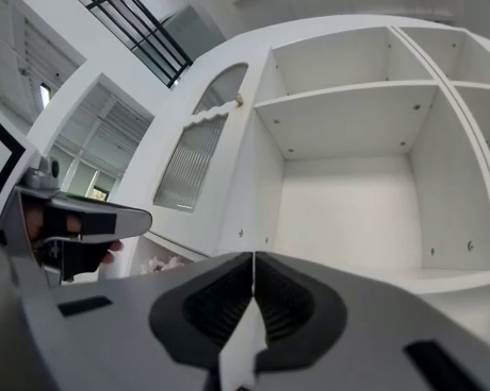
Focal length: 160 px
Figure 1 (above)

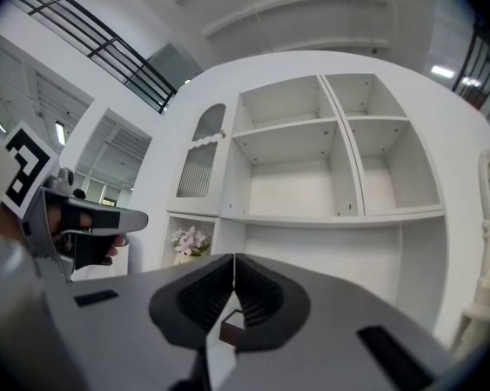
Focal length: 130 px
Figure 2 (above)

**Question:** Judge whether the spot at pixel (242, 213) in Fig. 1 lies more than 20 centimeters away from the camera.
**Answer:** Yes.

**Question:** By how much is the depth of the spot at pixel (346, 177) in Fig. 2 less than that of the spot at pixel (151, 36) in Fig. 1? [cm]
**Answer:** 110.8

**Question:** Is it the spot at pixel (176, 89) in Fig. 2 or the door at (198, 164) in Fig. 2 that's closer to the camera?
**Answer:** door at (198, 164) in Fig. 2

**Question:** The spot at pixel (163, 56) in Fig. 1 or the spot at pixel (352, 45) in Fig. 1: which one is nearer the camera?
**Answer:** spot at pixel (352, 45) in Fig. 1

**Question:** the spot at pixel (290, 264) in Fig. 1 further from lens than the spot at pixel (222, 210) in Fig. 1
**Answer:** No.

